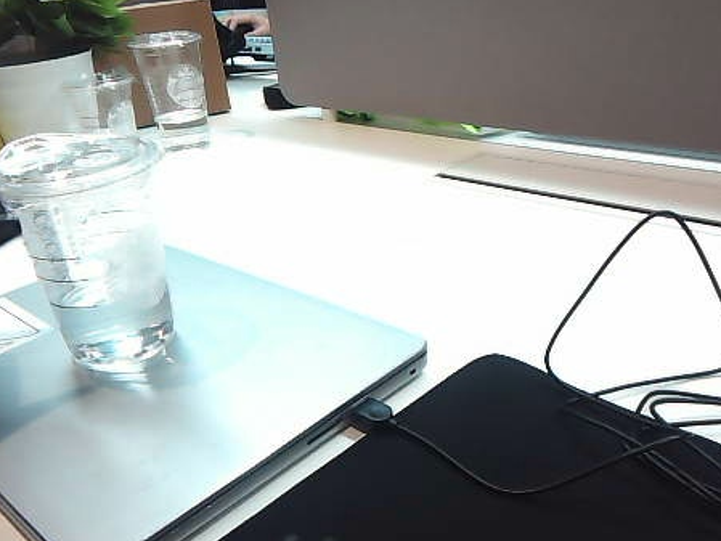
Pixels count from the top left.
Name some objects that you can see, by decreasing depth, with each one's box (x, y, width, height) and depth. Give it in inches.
clear plastic cup: [127, 31, 82, 120]; 37.6 in
clear plastic cup: [63, 67, 73, 69]; 37.3 in

